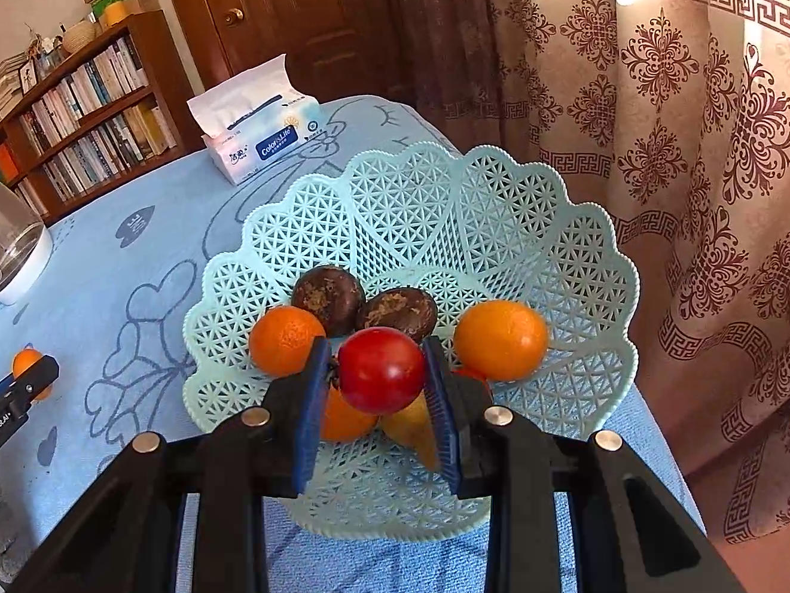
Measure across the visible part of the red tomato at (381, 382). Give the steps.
Real size ~ 2.8 cm
Edges: (380, 326), (383, 414)
Size in the image = sqrt((383 - 380)**2 + (414 - 326)**2) = 88 px
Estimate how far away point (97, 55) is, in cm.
87.5
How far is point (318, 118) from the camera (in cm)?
39.0
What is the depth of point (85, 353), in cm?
24.0
